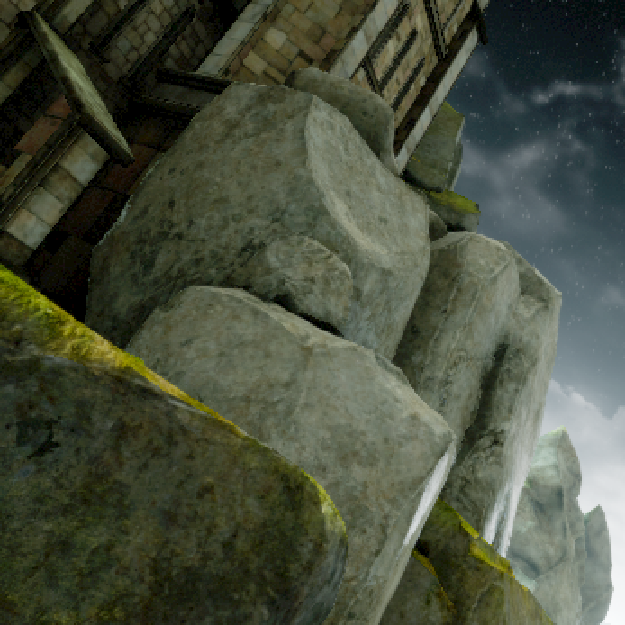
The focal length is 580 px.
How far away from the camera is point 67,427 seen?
7.87 ft

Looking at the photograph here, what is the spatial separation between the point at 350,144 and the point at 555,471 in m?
57.1

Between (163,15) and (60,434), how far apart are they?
13.1 m

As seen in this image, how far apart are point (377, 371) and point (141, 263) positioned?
4.51 m

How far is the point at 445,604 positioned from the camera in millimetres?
9466

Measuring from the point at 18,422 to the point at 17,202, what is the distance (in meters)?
7.01

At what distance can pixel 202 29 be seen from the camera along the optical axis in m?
14.1

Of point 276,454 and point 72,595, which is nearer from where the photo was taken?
point 72,595

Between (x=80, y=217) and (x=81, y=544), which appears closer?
(x=81, y=544)

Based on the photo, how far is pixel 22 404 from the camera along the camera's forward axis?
237cm

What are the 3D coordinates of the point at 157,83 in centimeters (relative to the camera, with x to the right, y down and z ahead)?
(-330, -511, 1361)

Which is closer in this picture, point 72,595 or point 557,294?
point 72,595

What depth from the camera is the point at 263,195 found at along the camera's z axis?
951 cm

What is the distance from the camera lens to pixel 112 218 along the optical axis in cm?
1194

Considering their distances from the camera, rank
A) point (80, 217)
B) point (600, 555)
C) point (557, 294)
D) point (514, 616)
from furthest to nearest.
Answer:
point (600, 555) > point (557, 294) > point (80, 217) > point (514, 616)

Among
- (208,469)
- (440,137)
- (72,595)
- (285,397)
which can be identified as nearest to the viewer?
(72,595)

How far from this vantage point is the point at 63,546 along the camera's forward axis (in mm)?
2251

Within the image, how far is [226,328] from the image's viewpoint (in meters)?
7.60

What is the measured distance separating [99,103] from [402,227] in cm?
558

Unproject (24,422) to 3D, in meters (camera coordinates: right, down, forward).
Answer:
(-1.04, 0.41, 2.36)

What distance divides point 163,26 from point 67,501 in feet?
43.6

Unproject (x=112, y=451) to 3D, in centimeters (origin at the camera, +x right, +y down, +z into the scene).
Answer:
(-75, 54, 242)

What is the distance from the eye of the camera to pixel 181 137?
11471 millimetres
